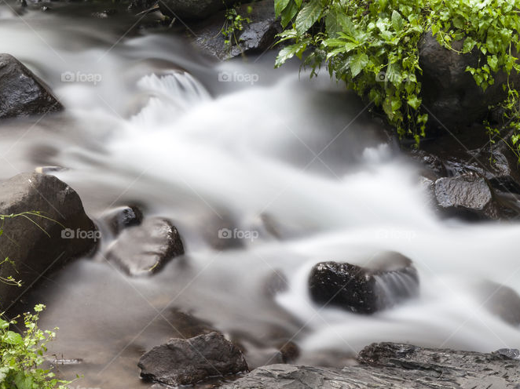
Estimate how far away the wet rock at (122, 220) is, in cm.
557.4
